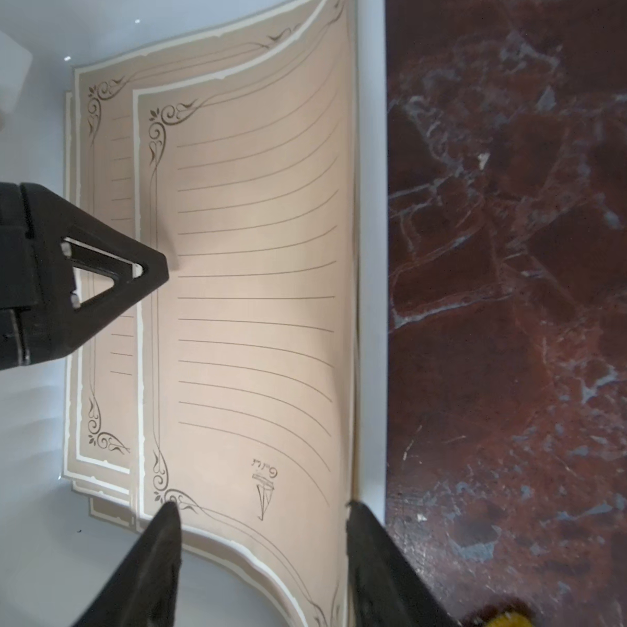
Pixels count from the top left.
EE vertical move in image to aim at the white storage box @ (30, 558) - down
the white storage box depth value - 22.9 cm
